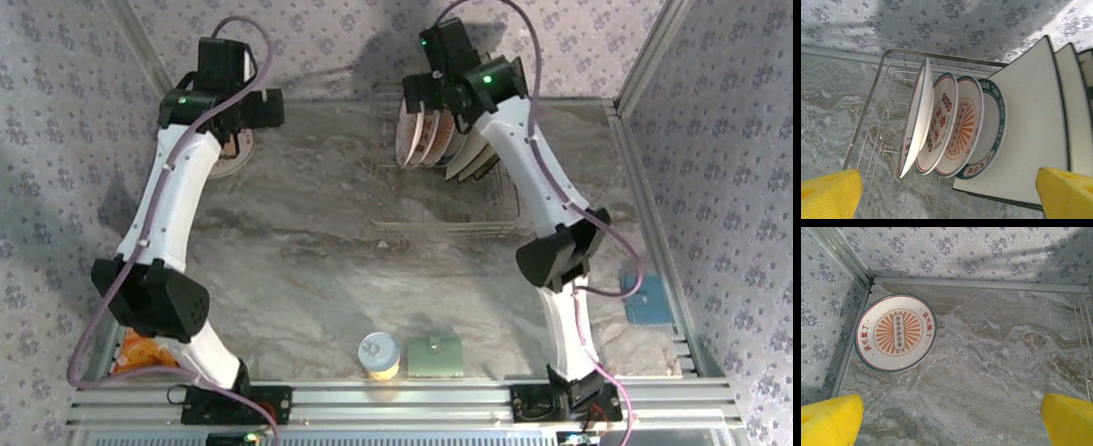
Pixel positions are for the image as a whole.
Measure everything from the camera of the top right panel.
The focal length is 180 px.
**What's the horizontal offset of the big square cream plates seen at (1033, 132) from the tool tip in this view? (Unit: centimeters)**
11.0 right

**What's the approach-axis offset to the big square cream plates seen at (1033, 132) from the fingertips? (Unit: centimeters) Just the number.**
12.5

